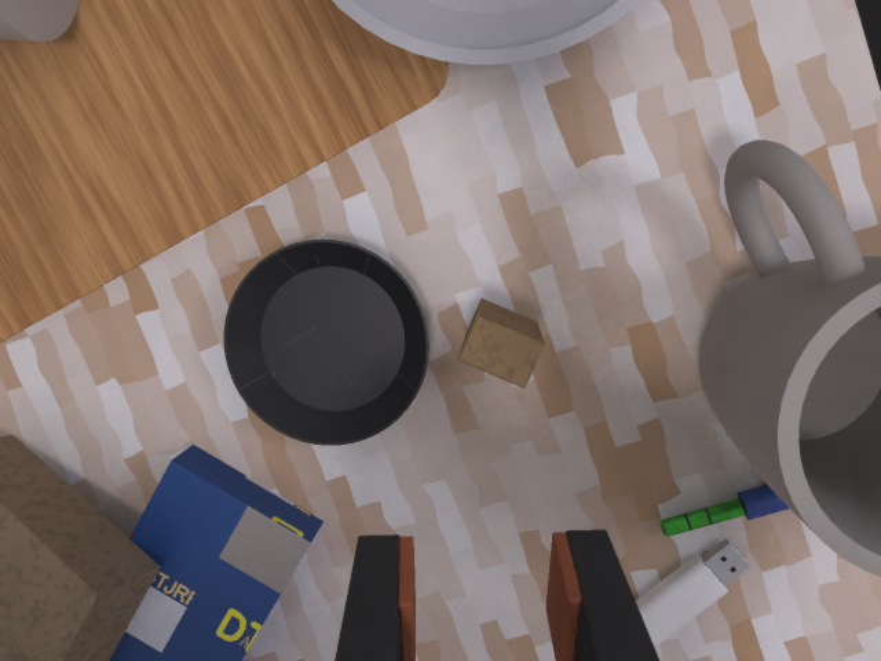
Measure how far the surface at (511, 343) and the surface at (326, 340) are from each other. 8.2 centimeters
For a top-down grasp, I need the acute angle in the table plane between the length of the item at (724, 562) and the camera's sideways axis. 43 deg
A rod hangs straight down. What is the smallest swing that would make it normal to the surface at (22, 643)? 17 deg
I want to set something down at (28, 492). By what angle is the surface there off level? 90 deg
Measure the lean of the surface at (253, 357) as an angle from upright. 41 deg
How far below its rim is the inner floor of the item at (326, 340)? 1.1 centimeters
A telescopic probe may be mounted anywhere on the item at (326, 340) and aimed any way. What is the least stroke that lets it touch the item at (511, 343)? 1.2 centimeters
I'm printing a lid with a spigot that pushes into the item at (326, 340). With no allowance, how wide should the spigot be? 7.2 centimeters
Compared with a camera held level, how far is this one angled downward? 80 deg
